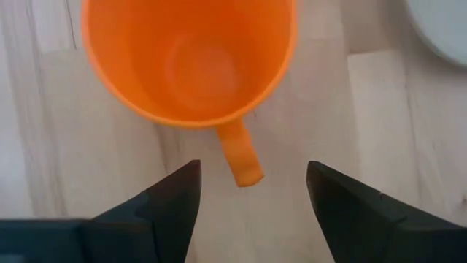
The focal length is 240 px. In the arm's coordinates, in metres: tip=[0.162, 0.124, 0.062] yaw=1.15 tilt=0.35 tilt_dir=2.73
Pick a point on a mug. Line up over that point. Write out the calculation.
Mug: at (188, 55)
Spot straight below the gripper: (255, 171)
Offset right in the picture: about -0.040 m
Offset up in the picture: about 0.068 m
Picture right, in the arm's axes = (cos(yaw), sin(yaw)) = (cos(1.15), sin(1.15)) = (0.408, 0.913)
Picture up, in the arm's axes = (-sin(yaw), cos(yaw)) = (-0.913, 0.408)
Move = offset right * picture right + offset up * picture up = -0.040 * (0.408, 0.913) + 0.068 * (-0.913, 0.408) = (-0.078, -0.009) m
Goal = tip + move = (0.162, 0.124) + (-0.078, -0.009) = (0.084, 0.115) m
Distance to move = sqrt((-0.078)^2 + (-0.009)^2) = 0.079 m
Lined up already (within 0.02 m)? 0.079 >= 0.02, so no
